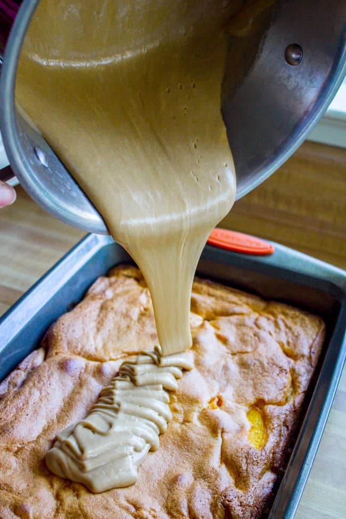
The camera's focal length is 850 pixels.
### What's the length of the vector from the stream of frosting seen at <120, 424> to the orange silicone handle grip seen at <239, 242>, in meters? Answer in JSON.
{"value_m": 0.237}

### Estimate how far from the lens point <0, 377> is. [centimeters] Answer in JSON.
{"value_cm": 75.1}

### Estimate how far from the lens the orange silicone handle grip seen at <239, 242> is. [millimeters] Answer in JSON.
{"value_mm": 845}

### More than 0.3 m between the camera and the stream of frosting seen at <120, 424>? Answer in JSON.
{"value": true}

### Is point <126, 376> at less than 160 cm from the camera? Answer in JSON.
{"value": true}

